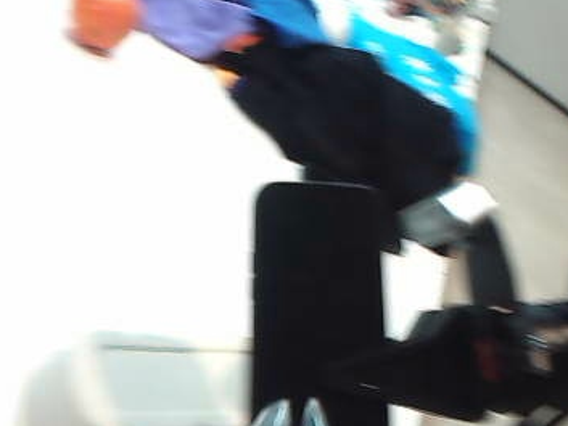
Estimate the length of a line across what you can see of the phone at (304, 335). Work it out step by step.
True size ~ 7.4 cm
Opposite edges: (253, 335), (385, 335)
Apparent size = 385 - 253 = 132 px
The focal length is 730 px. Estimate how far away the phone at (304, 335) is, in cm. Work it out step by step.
Depth = focal length * true size / apparent size = 730 * 7.4 / 132 = 40.9 cm
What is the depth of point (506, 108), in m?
4.085
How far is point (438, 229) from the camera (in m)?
0.441
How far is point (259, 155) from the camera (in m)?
0.877
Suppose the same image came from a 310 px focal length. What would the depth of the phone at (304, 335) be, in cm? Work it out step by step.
Depth = focal length * true size / apparent size = 310 * 7.4 / 132 = 17.4 cm
